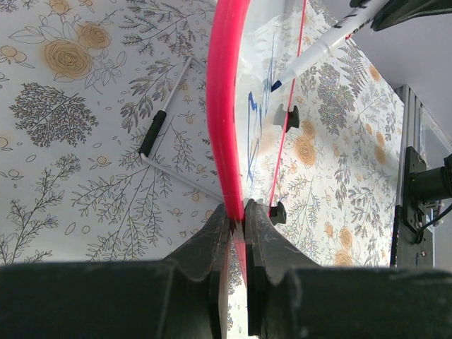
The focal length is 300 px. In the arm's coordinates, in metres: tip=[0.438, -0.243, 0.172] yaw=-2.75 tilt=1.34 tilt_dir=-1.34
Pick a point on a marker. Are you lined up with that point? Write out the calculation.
Marker: pixel (361, 15)
Going straight down, the gripper lands at: (139, 252)
Gap right in the image ≈ 0.026 m
Gap up in the image ≈ 0.089 m
Image right, in the arm's axes = (cos(yaw), sin(yaw)) = (cos(-2.75), sin(-2.75)) = (-0.924, -0.382)
Image up, in the arm's axes = (-sin(yaw), cos(yaw)) = (0.382, -0.924)
Move = gap right × image right + gap up × image up = 0.026 × (-0.924, -0.382) + 0.089 × (0.382, -0.924) = (0.010, -0.092) m
New position = tip + move = (0.438, -0.243) + (0.010, -0.092) = (0.448, -0.335) m
Distance to move = √(0.010² + (-0.092)²) = 0.093 m
Lined up (within 0.02 m)? 0.093 ≥ 0.02, so no
